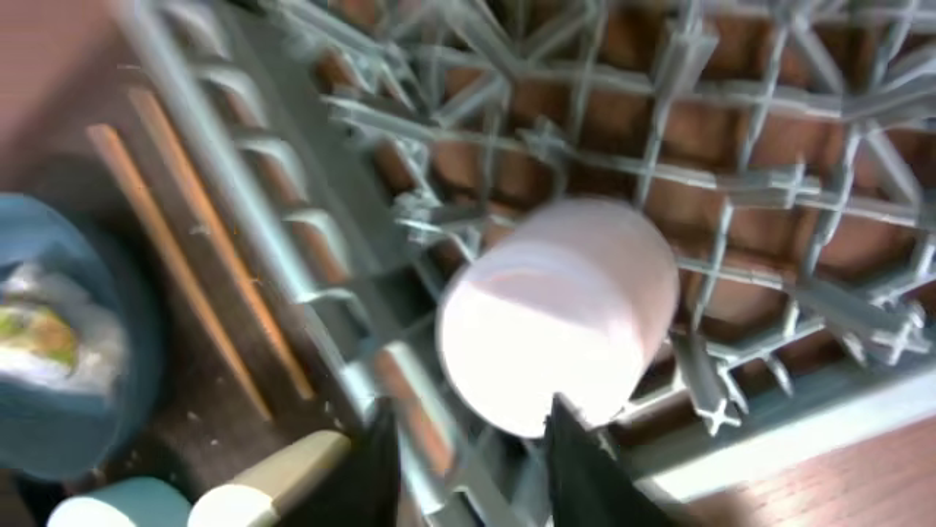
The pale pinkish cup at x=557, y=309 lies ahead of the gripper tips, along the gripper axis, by 3 cm.
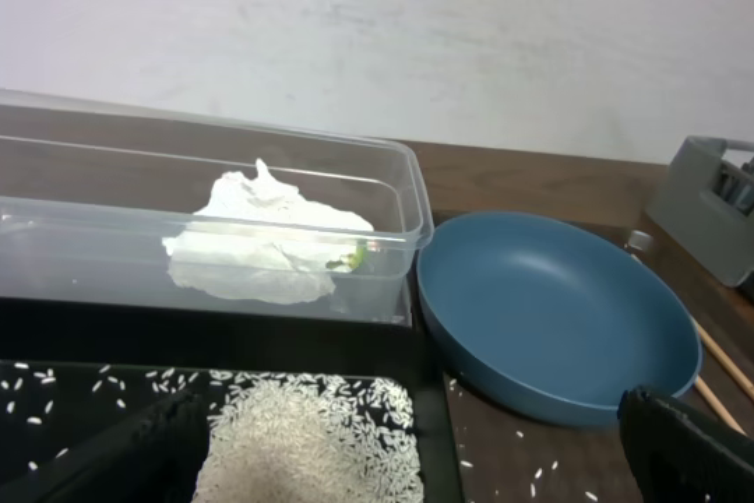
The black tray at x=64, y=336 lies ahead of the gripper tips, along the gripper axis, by 13 cm.
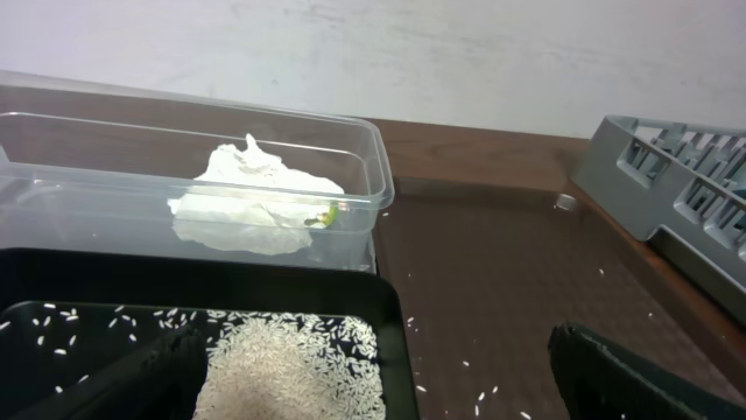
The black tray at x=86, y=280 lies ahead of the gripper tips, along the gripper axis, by 13 cm.
